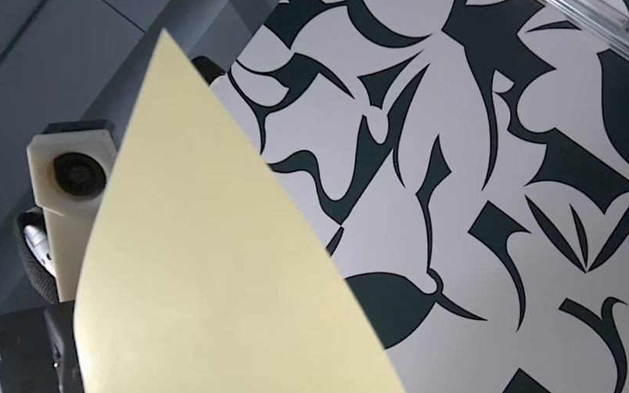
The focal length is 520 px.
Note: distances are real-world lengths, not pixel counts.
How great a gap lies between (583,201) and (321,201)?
1.334ft

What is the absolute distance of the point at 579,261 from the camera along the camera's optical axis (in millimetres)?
701

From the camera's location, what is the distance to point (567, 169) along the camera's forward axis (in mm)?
740

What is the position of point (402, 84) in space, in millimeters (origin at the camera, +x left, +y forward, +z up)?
(-147, 859, 166)

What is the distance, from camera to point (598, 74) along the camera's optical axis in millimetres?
761

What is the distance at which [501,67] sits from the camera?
2.673ft

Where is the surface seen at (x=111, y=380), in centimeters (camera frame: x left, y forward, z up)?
(5.3, 15.5, -4.8)

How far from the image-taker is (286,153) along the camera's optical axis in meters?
0.89

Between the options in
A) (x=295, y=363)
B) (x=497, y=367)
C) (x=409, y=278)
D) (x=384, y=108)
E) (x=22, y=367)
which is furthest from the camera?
(x=384, y=108)

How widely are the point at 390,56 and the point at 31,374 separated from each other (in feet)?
2.36

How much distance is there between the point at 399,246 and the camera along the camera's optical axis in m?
0.79

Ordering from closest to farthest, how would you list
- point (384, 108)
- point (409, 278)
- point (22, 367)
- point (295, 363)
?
point (295, 363) < point (22, 367) < point (409, 278) < point (384, 108)

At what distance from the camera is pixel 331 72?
2.963 ft

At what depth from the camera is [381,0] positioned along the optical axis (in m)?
0.91

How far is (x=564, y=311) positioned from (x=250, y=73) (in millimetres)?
624

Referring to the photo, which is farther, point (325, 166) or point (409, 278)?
point (325, 166)

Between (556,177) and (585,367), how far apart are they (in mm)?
271

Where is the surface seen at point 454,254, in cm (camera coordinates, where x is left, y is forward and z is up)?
(-21.2, 76.2, -8.1)

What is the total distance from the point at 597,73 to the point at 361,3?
40.1 centimetres

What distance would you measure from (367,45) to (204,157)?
0.83m

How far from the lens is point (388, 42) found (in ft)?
2.91

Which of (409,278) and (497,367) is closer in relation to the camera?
(497,367)

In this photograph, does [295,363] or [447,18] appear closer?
[295,363]
